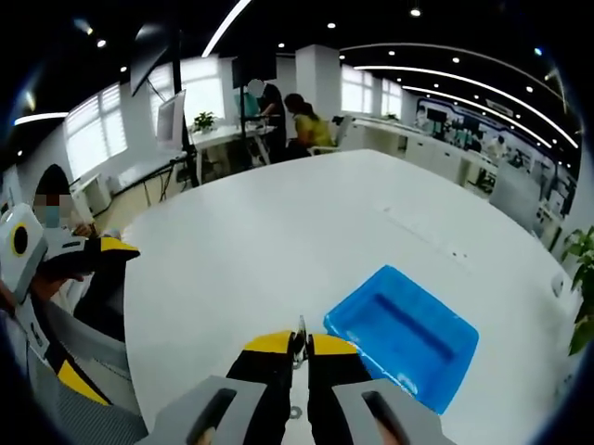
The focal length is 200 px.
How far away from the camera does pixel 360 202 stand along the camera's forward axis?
1.581 ft

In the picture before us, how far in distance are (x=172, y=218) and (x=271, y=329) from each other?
1.352 feet

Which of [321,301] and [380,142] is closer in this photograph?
[321,301]

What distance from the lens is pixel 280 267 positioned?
31.3 centimetres

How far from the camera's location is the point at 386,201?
0.490 metres

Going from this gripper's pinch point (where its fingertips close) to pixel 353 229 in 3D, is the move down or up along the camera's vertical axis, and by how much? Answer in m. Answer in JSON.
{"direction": "up", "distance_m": 0.075}

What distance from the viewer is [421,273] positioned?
292 mm

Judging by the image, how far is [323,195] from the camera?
1.683ft

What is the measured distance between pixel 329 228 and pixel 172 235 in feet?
1.162

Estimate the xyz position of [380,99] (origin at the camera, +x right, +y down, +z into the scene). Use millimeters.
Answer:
(2359, -4016, 4382)

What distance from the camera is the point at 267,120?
6.583ft

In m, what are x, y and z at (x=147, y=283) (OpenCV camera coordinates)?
(-0.281, 0.087, 0.273)

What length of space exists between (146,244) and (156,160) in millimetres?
387

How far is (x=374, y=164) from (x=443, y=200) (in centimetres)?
34.1

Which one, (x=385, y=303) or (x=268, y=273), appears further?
(x=268, y=273)

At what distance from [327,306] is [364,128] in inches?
117.64

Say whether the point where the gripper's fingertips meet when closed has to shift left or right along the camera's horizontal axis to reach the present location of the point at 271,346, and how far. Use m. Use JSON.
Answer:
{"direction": "left", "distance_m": 0.018}

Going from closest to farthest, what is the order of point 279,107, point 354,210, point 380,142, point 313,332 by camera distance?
point 313,332 → point 354,210 → point 279,107 → point 380,142

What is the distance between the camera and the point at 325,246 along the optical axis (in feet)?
1.158

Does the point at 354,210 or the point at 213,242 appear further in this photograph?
the point at 354,210

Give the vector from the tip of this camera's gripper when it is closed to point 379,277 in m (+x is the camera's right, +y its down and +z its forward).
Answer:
(0.097, -0.008, 0.107)

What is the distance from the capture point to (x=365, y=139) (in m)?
2.660

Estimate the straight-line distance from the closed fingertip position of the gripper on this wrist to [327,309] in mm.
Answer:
136

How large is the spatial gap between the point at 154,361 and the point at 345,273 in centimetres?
31.9

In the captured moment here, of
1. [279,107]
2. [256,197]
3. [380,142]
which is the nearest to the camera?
[256,197]

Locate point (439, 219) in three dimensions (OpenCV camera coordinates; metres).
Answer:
(0.373, -0.045, 0.427)

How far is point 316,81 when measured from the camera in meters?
2.852
